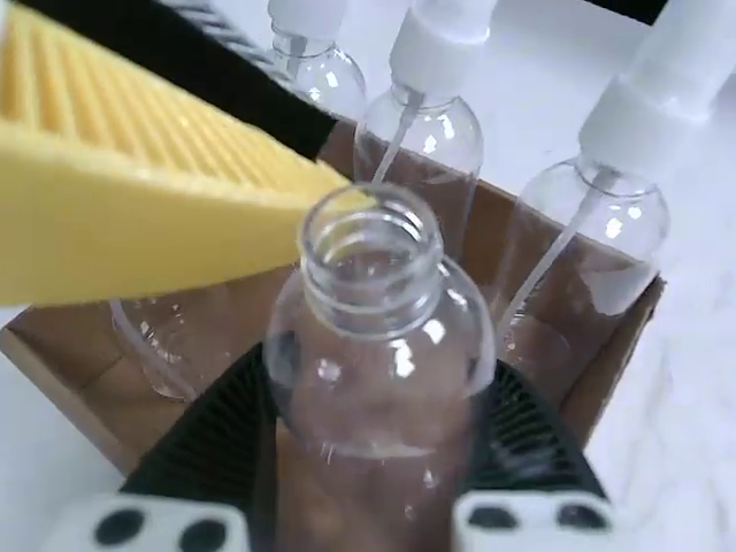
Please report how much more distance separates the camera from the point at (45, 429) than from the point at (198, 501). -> 109 millimeters
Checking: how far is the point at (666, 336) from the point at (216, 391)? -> 196 millimeters
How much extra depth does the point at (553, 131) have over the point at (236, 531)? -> 231 millimeters
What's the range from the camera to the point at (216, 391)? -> 104 millimeters
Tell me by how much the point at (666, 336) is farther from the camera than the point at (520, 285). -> 64 millimeters
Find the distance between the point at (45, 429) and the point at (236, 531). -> 157 millimeters
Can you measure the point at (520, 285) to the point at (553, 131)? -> 176 millimeters
